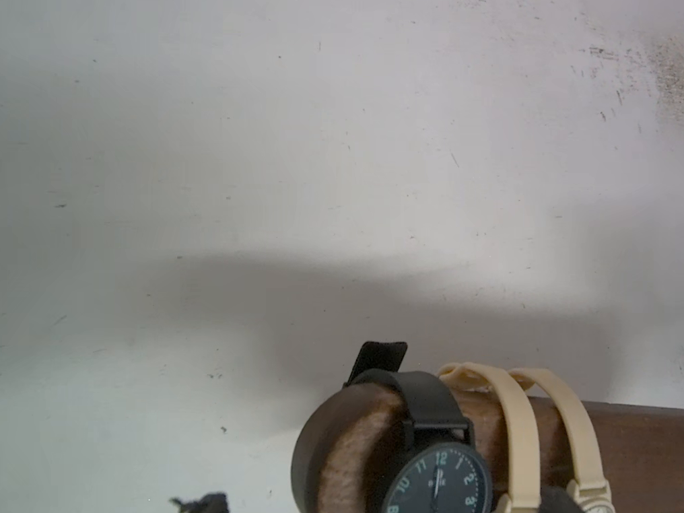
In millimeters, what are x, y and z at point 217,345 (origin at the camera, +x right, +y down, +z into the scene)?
(-54, 37, 210)

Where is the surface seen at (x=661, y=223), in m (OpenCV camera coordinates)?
(0.291, -0.028, 0.384)

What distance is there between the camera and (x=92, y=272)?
19.7cm

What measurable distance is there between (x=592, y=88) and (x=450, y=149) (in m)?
0.190

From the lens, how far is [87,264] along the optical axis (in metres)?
0.197

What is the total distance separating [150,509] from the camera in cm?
18.6

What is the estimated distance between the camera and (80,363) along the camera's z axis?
18.8 centimetres

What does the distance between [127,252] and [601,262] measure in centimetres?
32.1

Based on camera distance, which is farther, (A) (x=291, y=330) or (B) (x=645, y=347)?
(B) (x=645, y=347)

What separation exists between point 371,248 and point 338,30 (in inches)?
5.06

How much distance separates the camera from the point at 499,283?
0.938ft

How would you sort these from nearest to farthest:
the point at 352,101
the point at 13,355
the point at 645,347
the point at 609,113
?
the point at 13,355 → the point at 352,101 → the point at 645,347 → the point at 609,113

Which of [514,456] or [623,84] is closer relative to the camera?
[514,456]

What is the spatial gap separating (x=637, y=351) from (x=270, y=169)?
30.2cm

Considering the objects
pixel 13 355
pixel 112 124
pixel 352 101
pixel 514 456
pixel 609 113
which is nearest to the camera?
pixel 514 456

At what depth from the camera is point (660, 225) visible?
0.382 m

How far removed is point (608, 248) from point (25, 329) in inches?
14.52

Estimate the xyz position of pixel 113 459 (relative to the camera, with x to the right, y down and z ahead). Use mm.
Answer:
(-87, 74, 185)

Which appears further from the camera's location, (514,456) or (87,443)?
(87,443)

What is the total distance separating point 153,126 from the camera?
220 millimetres

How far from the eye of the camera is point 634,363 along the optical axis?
0.326 meters

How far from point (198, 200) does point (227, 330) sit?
0.059m

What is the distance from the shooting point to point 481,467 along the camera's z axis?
136 millimetres
